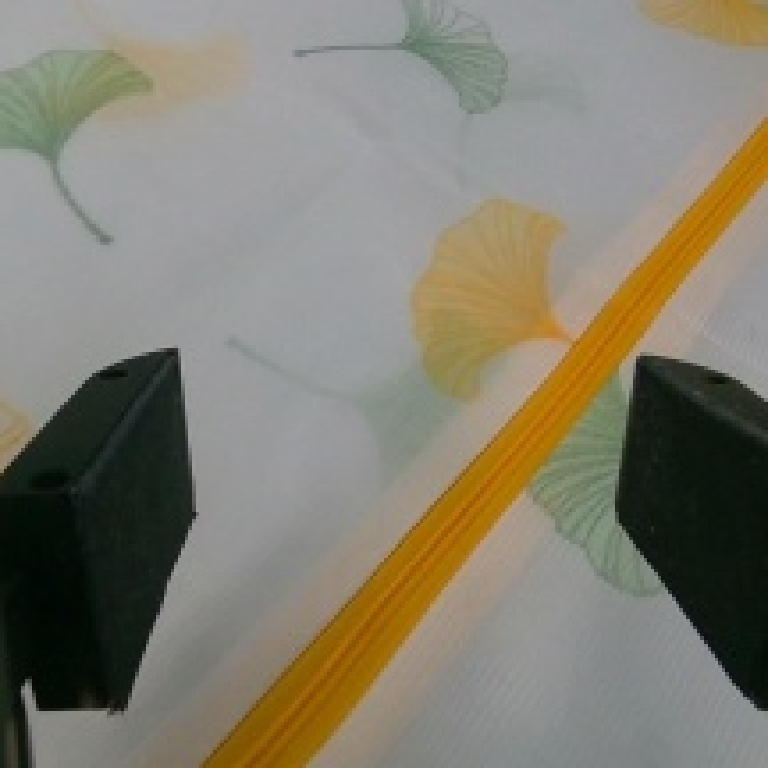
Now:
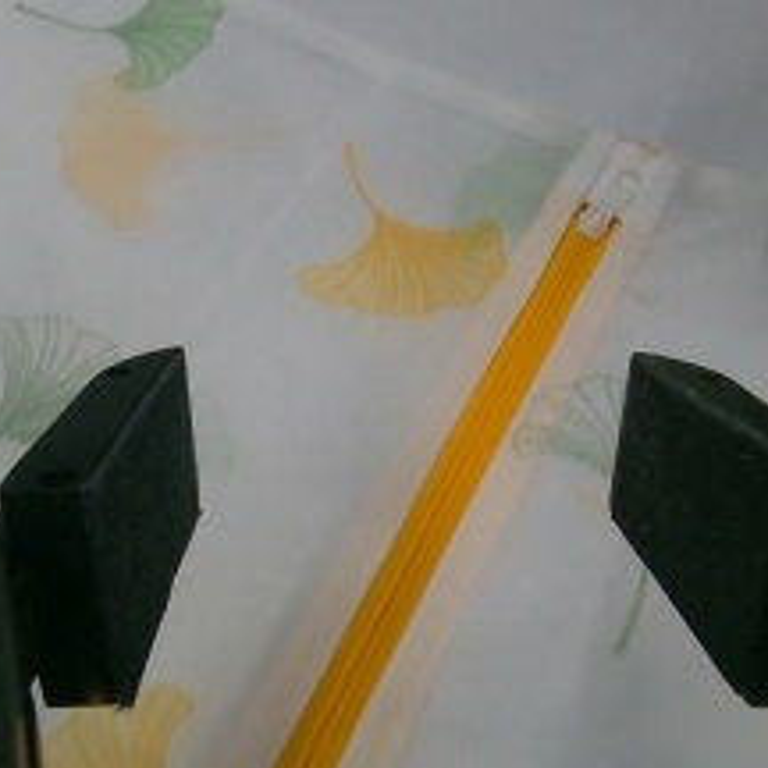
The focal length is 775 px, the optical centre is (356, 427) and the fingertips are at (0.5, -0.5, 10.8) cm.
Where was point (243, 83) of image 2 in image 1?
out of view
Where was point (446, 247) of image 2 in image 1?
[759, 14]
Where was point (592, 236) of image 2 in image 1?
out of view
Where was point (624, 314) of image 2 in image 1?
out of view
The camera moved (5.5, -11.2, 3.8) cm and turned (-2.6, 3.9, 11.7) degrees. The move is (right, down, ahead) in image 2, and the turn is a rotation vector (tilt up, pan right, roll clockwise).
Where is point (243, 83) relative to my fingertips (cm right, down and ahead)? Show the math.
Same point in image 1: out of view, so can't triangulate
Estimated depth ≈ 22.3 cm
Right of the camera = (x - centre x) × depth / focal length = (243 - 356) × 22.3 / 775 = -3.3 cm
Down from the camera = (y - centre y) × depth / focal length = (83 - 427) × 22.3 / 775 = -9.9 cm
Offset = (right, down, depth) - fingertips = (-3.3, -9.9, 22.3) - (0.5, -0.5, 10.8) = (-3.8, -9.4, 11.5) cm
If I closed now, would that point be between the fingertips? no
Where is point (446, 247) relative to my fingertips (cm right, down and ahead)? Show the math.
Same point in image 1: (759, 14)
Lens distortion: small
With the camera's turn undone = (759, 14) rotated by (2.6, -3.9, -11.7) degrees = (610, -88)
Shift in y = -88 - 247 = -335 px
Pixels from centre = -88 - 427 = -515 px
Depth = (focal length × move down - pixels from centre × move ahead) / shift = (775 × (-11.2) - (-515) × 3.8) / (-335) = (-8680 - (-1957)) / (-335) = -6723 / (-335) = 20.1 cm
Right of the camera = (x - centre x) × depth / focal length = (446 - 356) × 20.1 / 775 = 2.3 cm
Down from the camera = (y - centre y) × depth / focal length = (247 - 427) × 20.1 / 775 = -4.7 cm
Offset = (right, down, depth) - fingertips = (2.3, -4.7, 20.1) - (0.5, -0.5, 10.8) = (1.8, -4.2, 9.3) cm
If I closed now, would that point be between the fingertips? no
